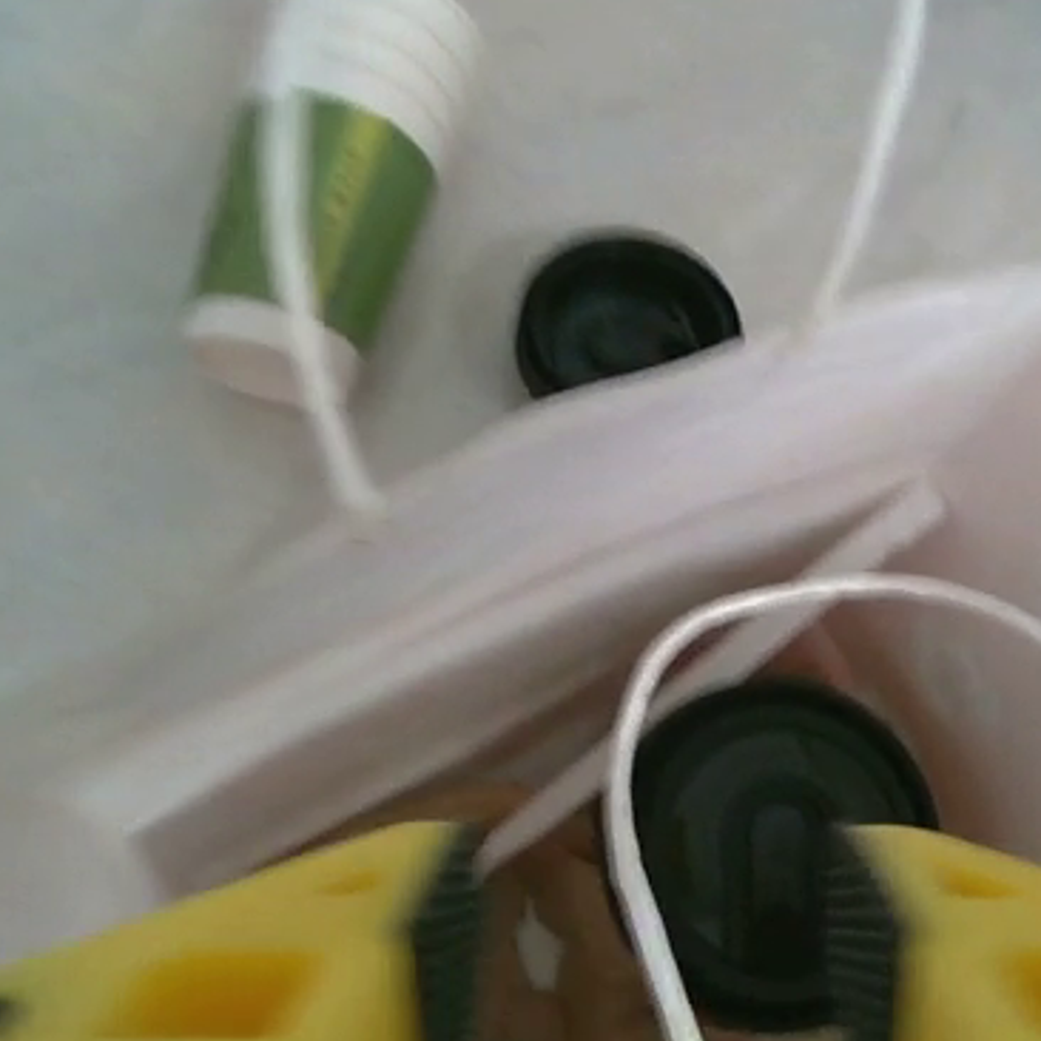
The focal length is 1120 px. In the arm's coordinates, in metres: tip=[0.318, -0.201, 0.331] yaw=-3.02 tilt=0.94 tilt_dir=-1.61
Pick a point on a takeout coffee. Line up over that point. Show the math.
Takeout coffee: at (766, 843)
Spot straight below the gripper: (451, 987)
Gap right in the image ≈ 0.069 m
Gap up in the image ≈ 0.030 m
Image right, in the arm's axes = (cos(yaw), sin(yaw)) = (cos(-3.02), sin(-3.02)) = (-0.993, -0.121)
Image up, in the arm's axes = (-sin(yaw), cos(yaw)) = (0.121, -0.993)
Move = gap right × image right + gap up × image up = 0.069 × (-0.993, -0.121) + 0.030 × (0.121, -0.993) = (-0.065, -0.038) m
New position = tip + move = (0.318, -0.201) + (-0.065, -0.038) = (0.253, -0.239) m
Length of the move = √((-0.065)² + (-0.038)²) = 0.075 m
Already lined up (within 0.02 m)? 0.075 ≥ 0.02, so no
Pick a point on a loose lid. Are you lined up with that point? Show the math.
Loose lid: at (624, 314)
Spot straight below the gripper: (451, 987)
Gap right in the image ≈ 0.052 m
Gap up in the image ≈ 0.251 m
Image right, in the arm's axes = (cos(yaw), sin(yaw)) = (cos(-3.02), sin(-3.02)) = (-0.993, -0.121)
Image up, in the arm's axes = (-sin(yaw), cos(yaw)) = (0.121, -0.993)
Move = gap right × image right + gap up × image up = 0.052 × (-0.993, -0.121) + 0.251 × (0.121, -0.993) = (-0.021, -0.256) m
New position = tip + move = (0.318, -0.201) + (-0.021, -0.256) = (0.297, -0.457) m
Length of the move = √((-0.021)² + (-0.256)²) = 0.257 m
Lined up (within 0.02 m)? 0.257 ≥ 0.02, so no
